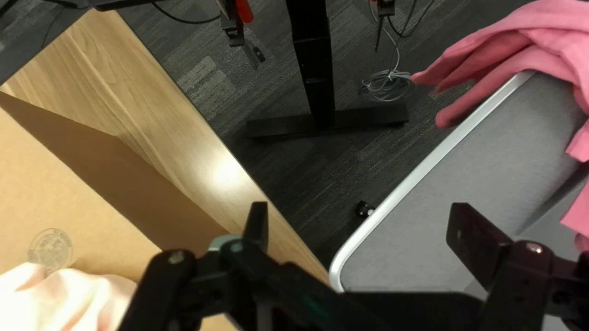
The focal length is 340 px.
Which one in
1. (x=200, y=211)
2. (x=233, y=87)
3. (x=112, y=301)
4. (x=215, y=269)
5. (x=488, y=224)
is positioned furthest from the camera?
(x=233, y=87)

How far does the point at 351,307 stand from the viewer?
0.257 feet

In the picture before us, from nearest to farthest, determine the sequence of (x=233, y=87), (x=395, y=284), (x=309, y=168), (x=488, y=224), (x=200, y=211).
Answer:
1. (x=488, y=224)
2. (x=395, y=284)
3. (x=200, y=211)
4. (x=309, y=168)
5. (x=233, y=87)

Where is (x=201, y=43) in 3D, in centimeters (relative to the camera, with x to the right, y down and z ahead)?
(-42.3, -55.4, 151.0)

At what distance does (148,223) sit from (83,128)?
0.29 m

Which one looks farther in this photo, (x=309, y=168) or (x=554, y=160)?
(x=309, y=168)

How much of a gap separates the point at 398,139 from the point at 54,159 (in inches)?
45.51

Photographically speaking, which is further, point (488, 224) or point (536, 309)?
point (488, 224)

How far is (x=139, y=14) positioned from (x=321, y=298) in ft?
6.02

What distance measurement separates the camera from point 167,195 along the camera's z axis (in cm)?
53.2

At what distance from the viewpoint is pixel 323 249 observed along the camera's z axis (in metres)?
1.28

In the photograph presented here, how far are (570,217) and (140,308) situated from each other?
0.30 metres

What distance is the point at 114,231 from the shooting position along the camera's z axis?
0.34 m

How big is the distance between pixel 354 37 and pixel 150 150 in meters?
1.08

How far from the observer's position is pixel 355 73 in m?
1.40

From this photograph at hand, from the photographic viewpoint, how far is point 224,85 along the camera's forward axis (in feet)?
4.78

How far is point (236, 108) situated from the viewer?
1.43 m

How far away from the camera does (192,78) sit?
4.876 feet

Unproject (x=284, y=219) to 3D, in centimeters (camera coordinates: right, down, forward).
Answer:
(-2.0, 9.0, 58.3)

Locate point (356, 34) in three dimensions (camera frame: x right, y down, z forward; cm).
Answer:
(25.8, -56.4, 142.9)

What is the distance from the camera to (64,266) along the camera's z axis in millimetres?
342

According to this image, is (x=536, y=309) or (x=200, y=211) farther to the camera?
(x=200, y=211)

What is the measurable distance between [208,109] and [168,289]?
142.5 centimetres
